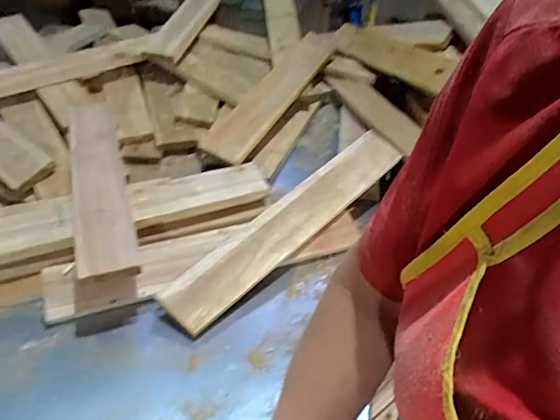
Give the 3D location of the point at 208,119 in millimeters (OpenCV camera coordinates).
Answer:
(-159, -203, 1080)

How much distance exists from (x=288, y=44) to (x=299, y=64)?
8.7cm

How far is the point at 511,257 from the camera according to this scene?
9.27 inches

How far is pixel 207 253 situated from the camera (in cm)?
76.4

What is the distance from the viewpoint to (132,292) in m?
0.726

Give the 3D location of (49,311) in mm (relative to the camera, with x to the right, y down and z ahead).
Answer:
(-336, 148, 705)

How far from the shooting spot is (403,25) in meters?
1.156

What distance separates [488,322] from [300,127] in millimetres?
882

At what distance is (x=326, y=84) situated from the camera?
1.176m

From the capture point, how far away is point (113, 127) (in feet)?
3.328

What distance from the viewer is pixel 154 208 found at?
0.784 meters

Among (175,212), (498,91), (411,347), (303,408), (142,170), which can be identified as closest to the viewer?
(498,91)

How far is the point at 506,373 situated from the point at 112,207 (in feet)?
2.090

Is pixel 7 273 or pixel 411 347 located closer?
pixel 411 347

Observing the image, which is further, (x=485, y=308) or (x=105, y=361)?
(x=105, y=361)

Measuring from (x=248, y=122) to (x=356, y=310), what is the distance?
0.667 meters

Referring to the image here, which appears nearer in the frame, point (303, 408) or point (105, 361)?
point (303, 408)

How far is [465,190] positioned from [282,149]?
2.611ft

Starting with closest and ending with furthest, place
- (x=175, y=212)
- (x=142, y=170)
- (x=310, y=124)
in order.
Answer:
1. (x=175, y=212)
2. (x=142, y=170)
3. (x=310, y=124)

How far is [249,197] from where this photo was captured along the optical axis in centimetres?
82.9

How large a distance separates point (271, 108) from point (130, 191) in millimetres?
408

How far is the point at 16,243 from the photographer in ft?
2.345

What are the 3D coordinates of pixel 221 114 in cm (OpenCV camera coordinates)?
(-13.0, -21.2, 107.0)
